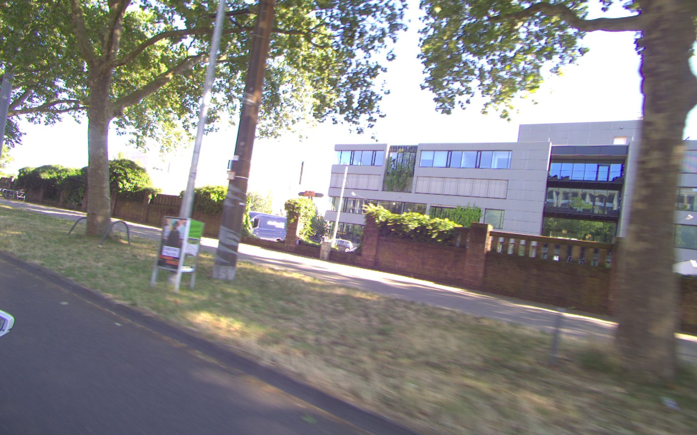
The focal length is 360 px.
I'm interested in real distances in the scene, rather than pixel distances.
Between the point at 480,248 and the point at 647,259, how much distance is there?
9.55 metres

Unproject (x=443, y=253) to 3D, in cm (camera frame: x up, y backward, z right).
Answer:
(-102, -1473, 383)

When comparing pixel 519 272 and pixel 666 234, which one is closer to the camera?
pixel 666 234

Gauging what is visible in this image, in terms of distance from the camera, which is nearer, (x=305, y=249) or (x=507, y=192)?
(x=305, y=249)

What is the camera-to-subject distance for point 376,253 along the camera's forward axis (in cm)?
1630

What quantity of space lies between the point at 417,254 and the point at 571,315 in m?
6.11

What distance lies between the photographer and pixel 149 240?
47.9 feet

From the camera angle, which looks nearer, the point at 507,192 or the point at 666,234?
the point at 666,234

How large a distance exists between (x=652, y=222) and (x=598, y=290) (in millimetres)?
8967

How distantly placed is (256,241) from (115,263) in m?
12.1

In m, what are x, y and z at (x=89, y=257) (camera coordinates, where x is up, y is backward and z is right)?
(-0.66, -8.22, -5.97)

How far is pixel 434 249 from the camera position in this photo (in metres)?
15.0

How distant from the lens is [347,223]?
190 ft

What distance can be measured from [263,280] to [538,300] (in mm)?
9731

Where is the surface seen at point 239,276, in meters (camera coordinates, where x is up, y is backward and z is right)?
(-1.24, -9.33, -2.88)

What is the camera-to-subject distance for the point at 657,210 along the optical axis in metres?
4.48

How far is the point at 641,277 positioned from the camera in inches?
177

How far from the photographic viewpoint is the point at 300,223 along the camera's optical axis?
18.8 metres

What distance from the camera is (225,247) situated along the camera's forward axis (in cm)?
831

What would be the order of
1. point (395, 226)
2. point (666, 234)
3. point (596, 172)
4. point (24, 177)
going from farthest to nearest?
point (596, 172) > point (24, 177) > point (395, 226) > point (666, 234)

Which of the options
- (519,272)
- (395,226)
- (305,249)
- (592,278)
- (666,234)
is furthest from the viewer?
(305,249)

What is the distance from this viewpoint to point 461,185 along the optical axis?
1923 inches

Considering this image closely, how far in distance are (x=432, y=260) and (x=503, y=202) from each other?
35.1 meters
